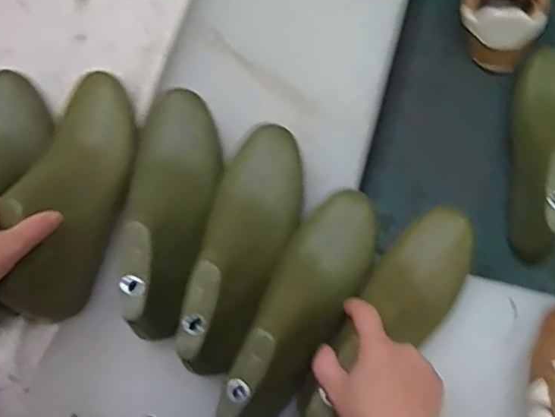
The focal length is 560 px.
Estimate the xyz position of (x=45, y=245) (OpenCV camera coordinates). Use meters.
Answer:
(-0.202, 0.035, 0.542)

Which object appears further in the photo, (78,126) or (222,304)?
(78,126)

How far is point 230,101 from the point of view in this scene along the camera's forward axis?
61.3 cm

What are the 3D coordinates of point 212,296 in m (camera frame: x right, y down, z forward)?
(-0.049, 0.072, 0.464)

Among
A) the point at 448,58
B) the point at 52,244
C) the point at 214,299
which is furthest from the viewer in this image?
the point at 448,58

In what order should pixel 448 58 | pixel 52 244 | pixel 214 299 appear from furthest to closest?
pixel 448 58, pixel 52 244, pixel 214 299

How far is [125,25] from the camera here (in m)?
0.680

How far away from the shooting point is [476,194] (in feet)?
2.024

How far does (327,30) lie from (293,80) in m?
0.063

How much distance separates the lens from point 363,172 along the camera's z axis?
0.607m

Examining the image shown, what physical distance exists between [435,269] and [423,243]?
0.026 m

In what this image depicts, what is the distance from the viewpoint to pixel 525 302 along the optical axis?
1.674 ft

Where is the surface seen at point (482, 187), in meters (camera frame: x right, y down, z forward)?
(0.237, -0.024, 0.616)

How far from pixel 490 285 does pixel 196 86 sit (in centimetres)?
36.2

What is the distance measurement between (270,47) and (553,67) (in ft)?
1.037

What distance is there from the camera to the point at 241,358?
448 millimetres

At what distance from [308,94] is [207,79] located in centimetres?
10.5

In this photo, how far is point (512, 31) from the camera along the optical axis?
60.8 cm

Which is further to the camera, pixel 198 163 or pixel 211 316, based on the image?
pixel 198 163

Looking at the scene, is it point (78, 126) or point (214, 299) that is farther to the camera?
point (78, 126)

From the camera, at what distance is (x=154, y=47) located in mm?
664

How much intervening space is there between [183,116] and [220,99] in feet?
0.159

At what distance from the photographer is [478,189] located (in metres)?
0.618
